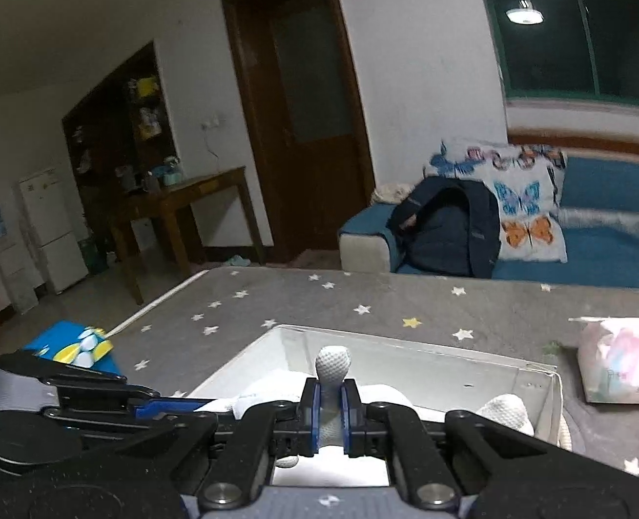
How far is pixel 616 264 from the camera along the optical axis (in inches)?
42.48

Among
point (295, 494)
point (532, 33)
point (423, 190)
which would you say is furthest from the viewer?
point (532, 33)

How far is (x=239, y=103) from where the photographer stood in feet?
7.78

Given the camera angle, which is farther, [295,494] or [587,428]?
[587,428]

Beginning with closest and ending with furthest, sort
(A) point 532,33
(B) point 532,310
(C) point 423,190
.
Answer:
(B) point 532,310 → (C) point 423,190 → (A) point 532,33

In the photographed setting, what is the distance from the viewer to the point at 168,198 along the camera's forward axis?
2.09 meters

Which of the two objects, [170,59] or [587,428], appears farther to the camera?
[170,59]

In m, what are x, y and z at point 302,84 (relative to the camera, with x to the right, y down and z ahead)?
(-0.125, -1.247, 2.354)

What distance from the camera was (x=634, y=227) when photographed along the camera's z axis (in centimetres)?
122.9

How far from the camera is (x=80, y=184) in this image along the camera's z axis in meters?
3.87

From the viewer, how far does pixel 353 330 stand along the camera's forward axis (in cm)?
47.7

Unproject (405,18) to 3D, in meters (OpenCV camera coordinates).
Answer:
(0.453, -1.343, 1.634)

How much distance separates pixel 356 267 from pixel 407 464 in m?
1.31

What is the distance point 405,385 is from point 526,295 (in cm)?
27.7

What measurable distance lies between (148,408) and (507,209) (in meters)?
1.52

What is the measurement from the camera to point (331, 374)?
0.12 meters

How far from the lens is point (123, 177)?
366.7 centimetres

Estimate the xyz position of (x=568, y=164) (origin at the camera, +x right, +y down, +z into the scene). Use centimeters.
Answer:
(115.6, -48.5, 136.7)

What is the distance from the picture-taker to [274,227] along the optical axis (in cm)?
265.9

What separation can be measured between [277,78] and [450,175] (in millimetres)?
1574

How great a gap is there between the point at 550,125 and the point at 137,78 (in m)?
3.44

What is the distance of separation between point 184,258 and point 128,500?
7.373ft

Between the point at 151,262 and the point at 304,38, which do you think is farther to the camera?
the point at 151,262
